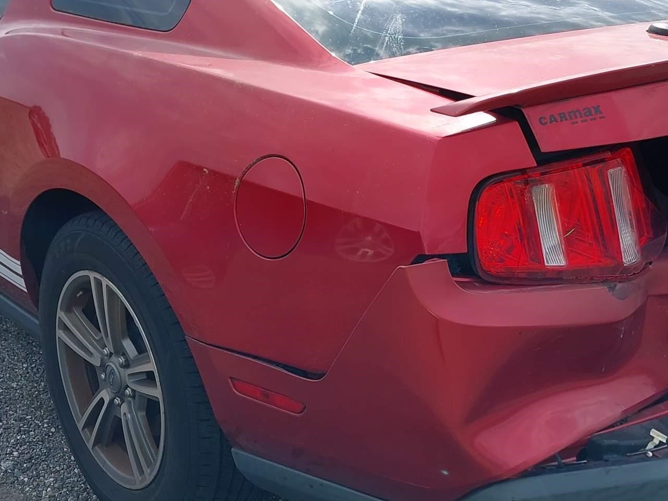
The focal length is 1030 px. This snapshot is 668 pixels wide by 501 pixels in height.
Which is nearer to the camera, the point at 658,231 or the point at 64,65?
the point at 658,231

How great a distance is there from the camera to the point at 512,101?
1.70m

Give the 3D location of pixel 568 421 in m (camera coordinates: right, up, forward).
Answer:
(0.41, -0.30, 1.78)

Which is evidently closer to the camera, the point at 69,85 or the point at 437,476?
the point at 437,476

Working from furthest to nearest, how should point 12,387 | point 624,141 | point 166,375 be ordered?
point 12,387
point 166,375
point 624,141

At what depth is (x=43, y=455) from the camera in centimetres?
289

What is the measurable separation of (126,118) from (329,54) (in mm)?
492

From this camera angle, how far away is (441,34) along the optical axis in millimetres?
2278

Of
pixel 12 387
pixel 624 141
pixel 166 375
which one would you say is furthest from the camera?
pixel 12 387

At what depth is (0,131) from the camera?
8.96 feet

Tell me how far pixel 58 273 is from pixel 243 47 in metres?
0.78

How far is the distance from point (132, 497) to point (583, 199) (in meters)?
1.31

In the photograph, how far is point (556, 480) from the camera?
1761 millimetres

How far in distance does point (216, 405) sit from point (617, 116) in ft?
3.27

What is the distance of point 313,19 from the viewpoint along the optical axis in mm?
2224

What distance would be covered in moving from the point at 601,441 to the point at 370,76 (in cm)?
82

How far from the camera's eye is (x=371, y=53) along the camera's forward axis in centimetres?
215

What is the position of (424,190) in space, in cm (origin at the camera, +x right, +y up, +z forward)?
(15, 10, 170)

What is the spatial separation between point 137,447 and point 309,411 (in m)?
0.69

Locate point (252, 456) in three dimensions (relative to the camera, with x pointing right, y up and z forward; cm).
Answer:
(-17, -42, 211)

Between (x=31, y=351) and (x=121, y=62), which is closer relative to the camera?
(x=121, y=62)

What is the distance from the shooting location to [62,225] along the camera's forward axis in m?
2.66

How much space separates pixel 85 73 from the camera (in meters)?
2.46
